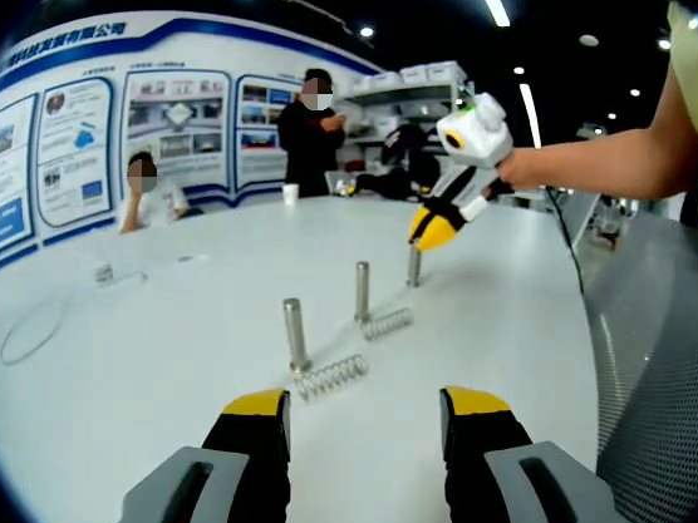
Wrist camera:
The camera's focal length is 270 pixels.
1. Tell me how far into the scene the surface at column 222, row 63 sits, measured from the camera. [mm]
1634 millimetres
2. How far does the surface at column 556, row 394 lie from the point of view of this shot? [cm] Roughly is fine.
14 centimetres
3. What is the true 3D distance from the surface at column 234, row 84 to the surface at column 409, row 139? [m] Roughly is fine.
1.67 metres
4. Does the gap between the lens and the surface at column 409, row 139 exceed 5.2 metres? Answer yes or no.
no
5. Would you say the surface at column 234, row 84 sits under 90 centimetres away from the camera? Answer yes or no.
no
